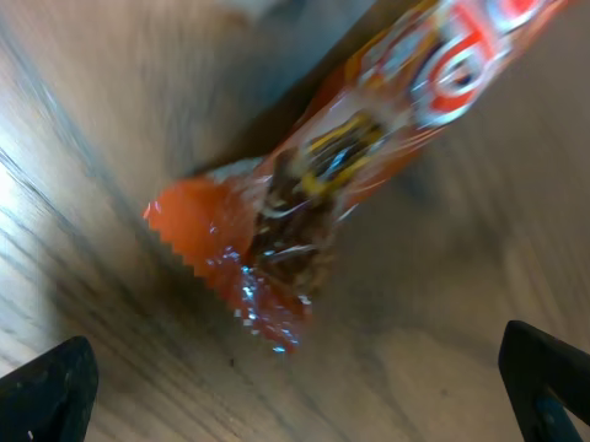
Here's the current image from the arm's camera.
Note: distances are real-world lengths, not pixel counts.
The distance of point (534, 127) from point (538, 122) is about 3 mm.
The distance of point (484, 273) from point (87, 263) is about 146 mm.
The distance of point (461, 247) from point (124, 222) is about 123 mm.
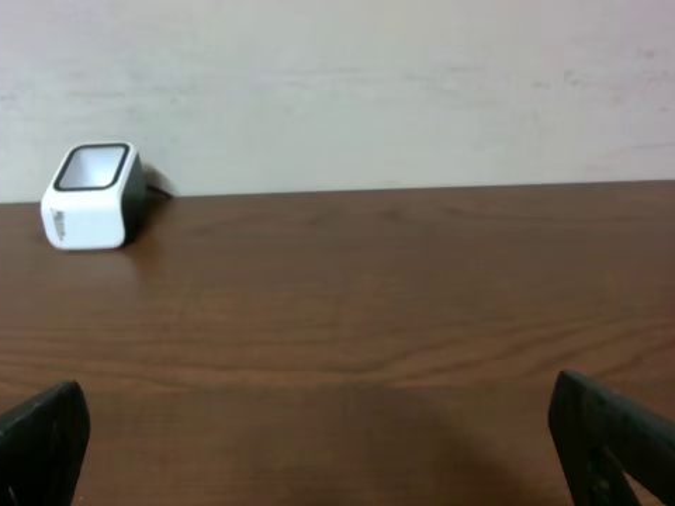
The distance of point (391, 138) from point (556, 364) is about 342 mm.
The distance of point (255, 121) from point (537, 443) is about 455 mm.
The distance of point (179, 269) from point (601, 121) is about 527 mm.
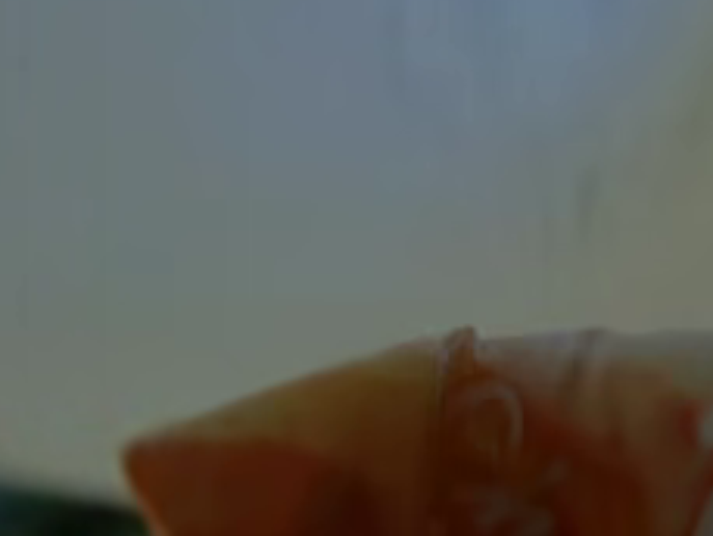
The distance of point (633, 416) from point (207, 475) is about 29 mm.
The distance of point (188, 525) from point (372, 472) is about 13 mm.
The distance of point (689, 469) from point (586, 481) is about 7 mm.
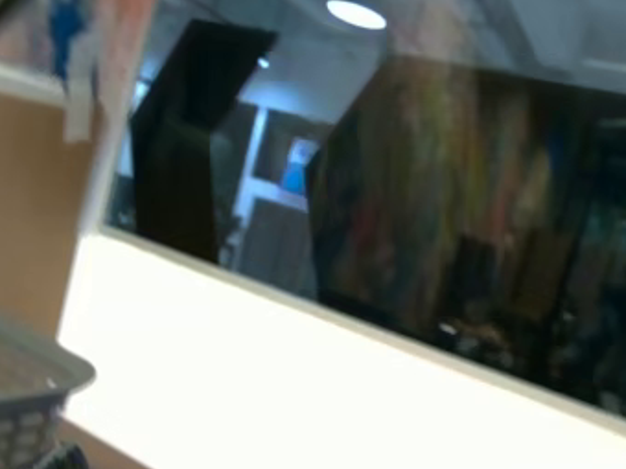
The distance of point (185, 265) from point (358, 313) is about 335 mm.
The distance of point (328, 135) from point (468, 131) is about 254 mm.
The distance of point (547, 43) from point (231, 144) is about 599 mm.
